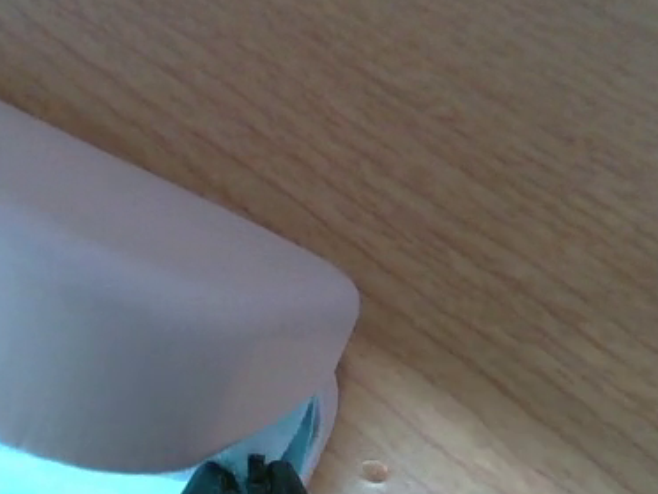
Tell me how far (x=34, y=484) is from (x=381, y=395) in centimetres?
6.7

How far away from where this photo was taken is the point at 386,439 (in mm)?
122

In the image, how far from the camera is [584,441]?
11.3 centimetres

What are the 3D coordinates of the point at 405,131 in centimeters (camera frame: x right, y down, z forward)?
(1.2, -1.9, 11.8)

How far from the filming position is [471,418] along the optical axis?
118 mm

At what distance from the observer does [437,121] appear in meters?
0.116

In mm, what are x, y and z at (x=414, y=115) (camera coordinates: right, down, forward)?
(14, -22, 117)

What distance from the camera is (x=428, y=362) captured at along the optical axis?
11.9 centimetres

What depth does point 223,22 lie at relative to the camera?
12.5 cm

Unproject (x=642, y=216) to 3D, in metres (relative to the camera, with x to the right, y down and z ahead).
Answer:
(0.046, -0.004, 0.109)

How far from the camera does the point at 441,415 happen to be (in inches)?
4.69

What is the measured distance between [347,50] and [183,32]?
0.032 metres

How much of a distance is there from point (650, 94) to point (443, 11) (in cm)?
3.3

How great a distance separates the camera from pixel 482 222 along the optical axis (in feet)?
0.379

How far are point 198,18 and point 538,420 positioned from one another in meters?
0.091

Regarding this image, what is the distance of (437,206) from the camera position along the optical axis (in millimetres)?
117

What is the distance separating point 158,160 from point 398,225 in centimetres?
4.7
